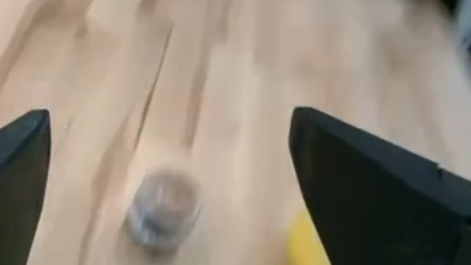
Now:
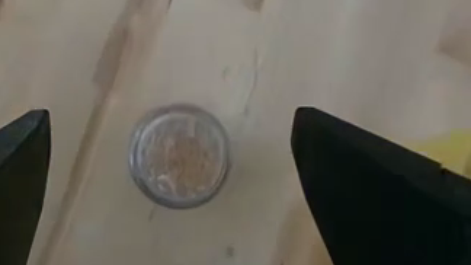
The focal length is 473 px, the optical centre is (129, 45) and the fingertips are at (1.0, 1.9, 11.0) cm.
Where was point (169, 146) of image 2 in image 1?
[169, 191]
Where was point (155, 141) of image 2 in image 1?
[158, 190]
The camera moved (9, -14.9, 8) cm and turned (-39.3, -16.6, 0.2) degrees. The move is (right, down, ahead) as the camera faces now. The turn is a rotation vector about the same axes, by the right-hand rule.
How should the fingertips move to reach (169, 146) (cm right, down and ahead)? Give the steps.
Match in image 1: (169, 191)
Lens distortion: small
Without the rotation = (169, 191) rotated by (39.3, 16.6, -0.2) degrees = (324, -152)
Disparity in y = -152 - 146 = -298 px
Pixels from centre = -152 - 45 = -197 px
Depth = (focal length * move down - pixels from centre * move ahead) / disparity = (473 * (-14.9) - (-197) * 8) / (-298) = (-7047.7 - (-1576)) / (-298) = -5471.7 / (-298) = 18.4 cm
Right of the camera = (x - centre x) * depth / focal length = (169 - 129) * 18.4 / 473 = 1.6 cm
Down from the camera = (y - centre y) * depth / focal length = (146 - 45) * 18.4 / 473 = 3.9 cm
From the fingertips = (right, down, depth) - fingertips = (1.6, 3.9, 18.4) - (1.0, 1.9, 11.0) = (0.6, 2.0, 7.4) cm
Would closing now pinch that exact spot? no
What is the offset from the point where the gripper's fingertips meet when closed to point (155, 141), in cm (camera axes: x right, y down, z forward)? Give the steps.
Match in image 1: (158, 190)
Lens distortion: small
Without the rotation = (158, 190) rotated by (39.3, 16.6, -0.2) degrees = (312, -153)
Disparity in y = -153 - 141 = -294 px
Pixels from centre = -153 - 45 = -198 px
Depth = (focal length * move down - pixels from centre * move ahead) / disparity = (473 * (-14.9) - (-198) * 8) / (-294) = (-7047.7 - (-1584)) / (-294) = -5463.7 / (-294) = 18.6 cm
Right of the camera = (x - centre x) * depth / focal length = (155 - 129) * 18.6 / 473 = 1.0 cm
Down from the camera = (y - centre y) * depth / focal length = (141 - 45) * 18.6 / 473 = 3.8 cm
From the fingertips = (right, down, depth) - fingertips = (1.0, 3.8, 18.6) - (1.0, 1.9, 11.0) = (0.0, 1.9, 7.6) cm
Would closing now pinch that exact spot? no
